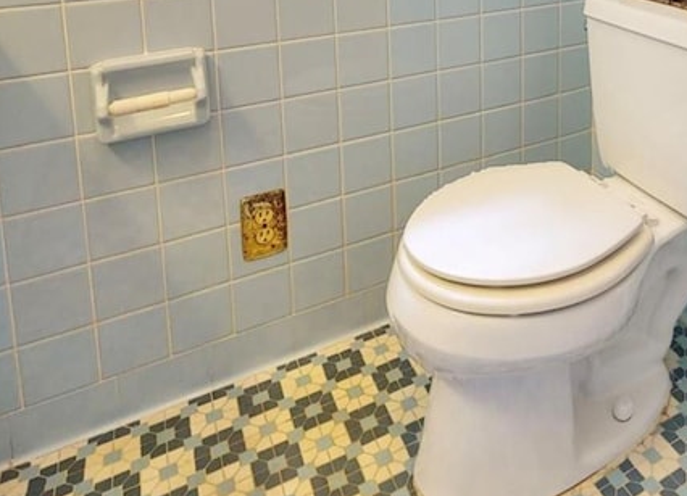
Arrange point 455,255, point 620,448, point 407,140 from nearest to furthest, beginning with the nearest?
point 455,255 → point 620,448 → point 407,140

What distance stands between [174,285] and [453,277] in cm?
65

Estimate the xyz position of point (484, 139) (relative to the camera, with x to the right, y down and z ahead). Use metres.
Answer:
(0.32, -0.25, 1.91)

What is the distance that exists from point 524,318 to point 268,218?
2.20 ft

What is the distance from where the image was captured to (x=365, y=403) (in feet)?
5.63

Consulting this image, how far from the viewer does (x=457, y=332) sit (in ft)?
4.05

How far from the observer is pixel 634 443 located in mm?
1538

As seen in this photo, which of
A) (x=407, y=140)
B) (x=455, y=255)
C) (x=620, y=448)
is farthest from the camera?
(x=407, y=140)

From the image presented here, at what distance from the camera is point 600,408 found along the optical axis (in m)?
1.57

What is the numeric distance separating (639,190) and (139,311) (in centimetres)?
99

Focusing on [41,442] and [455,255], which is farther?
[41,442]

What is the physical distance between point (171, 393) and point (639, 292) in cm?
95

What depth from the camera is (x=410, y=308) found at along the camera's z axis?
129 cm

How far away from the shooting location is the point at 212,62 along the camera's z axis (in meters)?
1.55

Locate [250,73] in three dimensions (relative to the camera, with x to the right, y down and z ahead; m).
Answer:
(-0.18, -0.33, 1.59)

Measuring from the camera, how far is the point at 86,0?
142 cm

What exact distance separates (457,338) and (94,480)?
761mm

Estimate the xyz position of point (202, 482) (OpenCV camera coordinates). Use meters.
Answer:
(-0.25, 0.42, 1.54)

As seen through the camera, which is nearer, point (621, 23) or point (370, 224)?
point (621, 23)

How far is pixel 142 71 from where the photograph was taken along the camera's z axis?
1.49 metres

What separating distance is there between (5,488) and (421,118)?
3.57ft

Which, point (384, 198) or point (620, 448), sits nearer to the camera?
point (620, 448)

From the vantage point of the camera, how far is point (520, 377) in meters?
1.35
